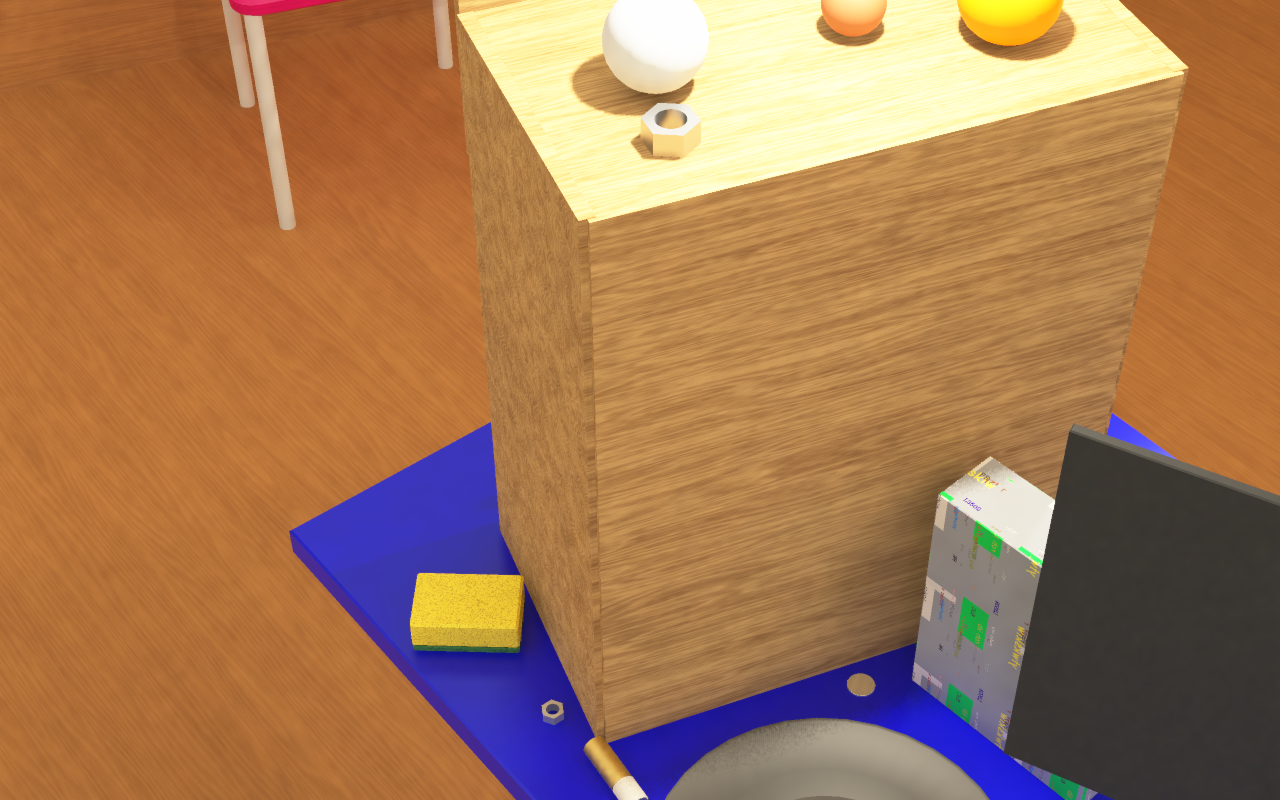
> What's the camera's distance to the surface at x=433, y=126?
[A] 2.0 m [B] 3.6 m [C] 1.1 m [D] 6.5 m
B
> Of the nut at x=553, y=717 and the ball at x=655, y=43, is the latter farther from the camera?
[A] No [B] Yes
A
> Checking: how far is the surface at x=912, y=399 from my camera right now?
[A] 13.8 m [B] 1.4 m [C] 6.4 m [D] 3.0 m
B
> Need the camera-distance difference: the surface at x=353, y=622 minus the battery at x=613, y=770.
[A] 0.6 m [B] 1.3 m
B
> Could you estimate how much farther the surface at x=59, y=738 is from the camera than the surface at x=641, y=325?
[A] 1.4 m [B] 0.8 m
A
